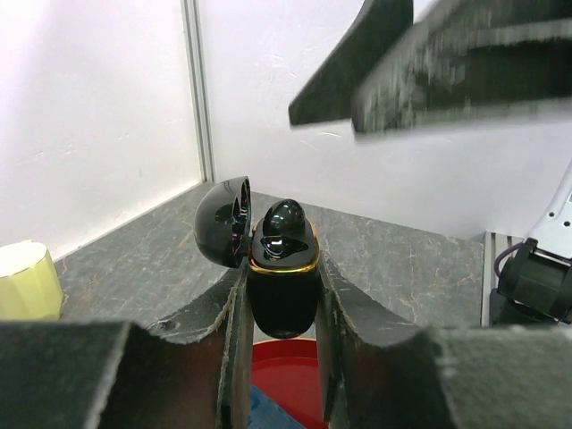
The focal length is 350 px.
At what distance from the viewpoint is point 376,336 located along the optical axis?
0.214ft

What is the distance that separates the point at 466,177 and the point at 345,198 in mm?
270

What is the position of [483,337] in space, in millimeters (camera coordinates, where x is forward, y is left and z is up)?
(33, -19, -12)

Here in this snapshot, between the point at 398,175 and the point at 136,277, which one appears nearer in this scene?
the point at 136,277

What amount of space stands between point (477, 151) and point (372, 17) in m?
0.592

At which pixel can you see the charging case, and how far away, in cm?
(283, 299), 11.0 cm

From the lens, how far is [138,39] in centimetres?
72.9

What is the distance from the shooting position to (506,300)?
45.5 centimetres

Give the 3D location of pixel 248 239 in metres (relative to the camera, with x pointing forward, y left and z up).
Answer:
(0.116, 0.014, -0.008)

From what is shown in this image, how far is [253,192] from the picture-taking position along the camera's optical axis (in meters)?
0.932

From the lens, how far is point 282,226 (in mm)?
123

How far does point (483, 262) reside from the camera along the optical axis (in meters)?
0.645

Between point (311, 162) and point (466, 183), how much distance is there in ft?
1.138

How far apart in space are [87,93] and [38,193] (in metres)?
0.207

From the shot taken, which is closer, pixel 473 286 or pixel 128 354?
pixel 128 354

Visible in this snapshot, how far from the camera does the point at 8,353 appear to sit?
32 millimetres

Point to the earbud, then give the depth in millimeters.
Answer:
(286, 219), 125 millimeters

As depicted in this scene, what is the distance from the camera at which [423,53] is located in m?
0.100
